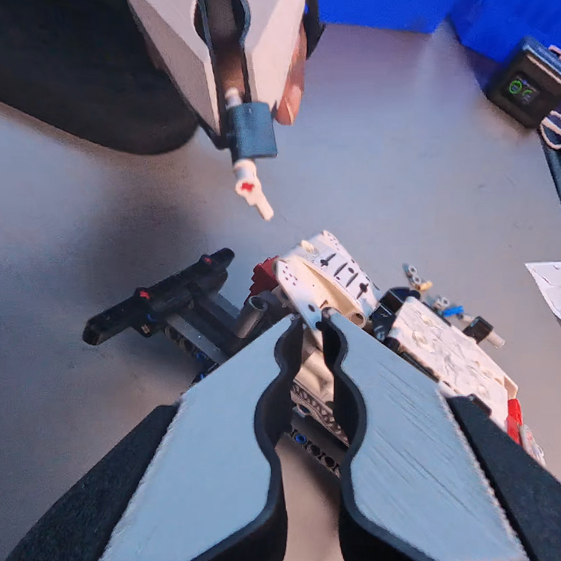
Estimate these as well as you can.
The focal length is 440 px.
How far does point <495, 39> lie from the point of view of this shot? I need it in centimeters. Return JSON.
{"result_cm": 58.9}
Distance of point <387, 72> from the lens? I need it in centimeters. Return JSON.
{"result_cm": 48.0}
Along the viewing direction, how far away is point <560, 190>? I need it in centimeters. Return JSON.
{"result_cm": 49.5}
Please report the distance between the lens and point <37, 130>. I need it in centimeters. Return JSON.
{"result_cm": 27.7}
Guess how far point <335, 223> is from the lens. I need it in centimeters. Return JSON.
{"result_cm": 32.4}
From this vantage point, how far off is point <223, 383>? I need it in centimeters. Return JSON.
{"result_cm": 10.0}
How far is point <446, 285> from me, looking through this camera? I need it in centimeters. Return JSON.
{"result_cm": 33.2}
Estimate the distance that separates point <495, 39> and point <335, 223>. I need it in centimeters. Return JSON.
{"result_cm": 43.3}
